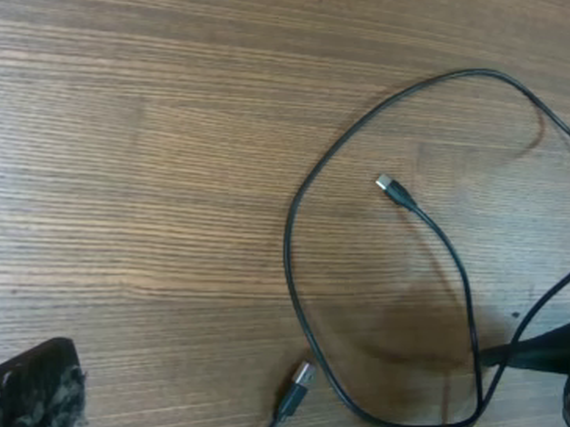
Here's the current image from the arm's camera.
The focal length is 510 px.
**Hey, is the hand aimed at the small plug at (389, 186) to within about 5.1cm? Return a boolean.**
False

**In gripper-forward terms, how far away is the small plug at (389, 186) from the tips in centimetres? Round it. Digits only.**
21

